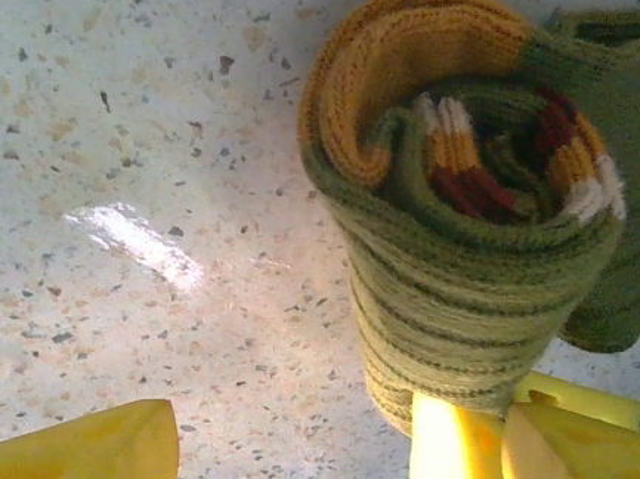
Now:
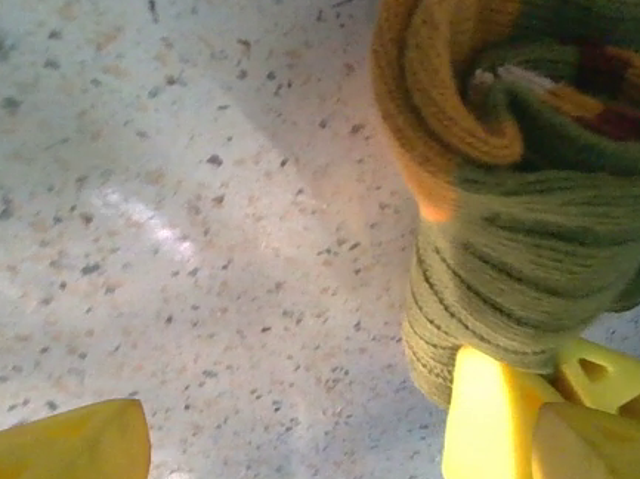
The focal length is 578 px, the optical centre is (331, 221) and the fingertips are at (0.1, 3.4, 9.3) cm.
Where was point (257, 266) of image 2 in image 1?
[227, 326]
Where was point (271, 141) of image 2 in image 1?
[229, 210]
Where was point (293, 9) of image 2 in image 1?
[240, 91]
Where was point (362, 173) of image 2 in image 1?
[323, 235]
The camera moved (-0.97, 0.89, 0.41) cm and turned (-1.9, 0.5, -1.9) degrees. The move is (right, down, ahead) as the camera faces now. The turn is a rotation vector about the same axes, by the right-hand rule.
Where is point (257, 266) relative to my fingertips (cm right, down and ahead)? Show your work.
Match in image 1: (227, 326)
Lens distortion: small
Corrected for the turn = (227, 326) rotated by (1.9, -0.5, 1.9) degrees = (219, 303)
Disparity in x = 219 - 257 = -38 px
Pixels from centre = 219 - 331 = -112 px
Depth = (focal length × move right - pixels from centre × move ahead) / disparity = (578 × (-0.97) - (-112) × 0.41) / (-38) = (-560.66 - (-45.92)) / (-38) = -514.74 / (-38) = 13.5 cm
Right of the camera = (x - centre x) × depth / focal length = (257 - 331) × 13.5 / 578 = -1.7 cm
Down from the camera = (y - centre y) × depth / focal length = (266 - 221) × 13.5 / 578 = 1.1 cm
Offset = (right, down, depth) - fingertips = (-1.7, 1.1, 13.5) - (0.1, 3.4, 9.3) = (-1.8, -2.3, 4.2) cm
If I closed now, would that point be between the fingertips? no
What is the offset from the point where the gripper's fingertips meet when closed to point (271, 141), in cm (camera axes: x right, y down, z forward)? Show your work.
Match in image 1: (229, 210)
Lens distortion: small
Corrected for the turn = (229, 210) rotated by (1.9, -0.5, 1.9) degrees = (224, 187)
Disparity in x = 224 - 271 = -47 px
Pixels from centre = 224 - 331 = -107 px
Depth = (focal length × move right - pixels from centre × move ahead) / disparity = (578 × (-0.97) - (-107) × 0.41) / (-47) = (-560.66 - (-43.87)) / (-47) = -516.79 / (-47) = 11.0 cm
Right of the camera = (x - centre x) × depth / focal length = (271 - 331) × 11.0 / 578 = -1.1 cm
Down from the camera = (y - centre y) × depth / focal length = (141 - 221) × 11.0 / 578 = -1.5 cm
Offset = (right, down, depth) - fingertips = (-1.1, -1.5, 11.0) - (0.1, 3.4, 9.3) = (-1.2, -4.9, 1.7) cm
If I closed now, would that point be between the fingertips? no
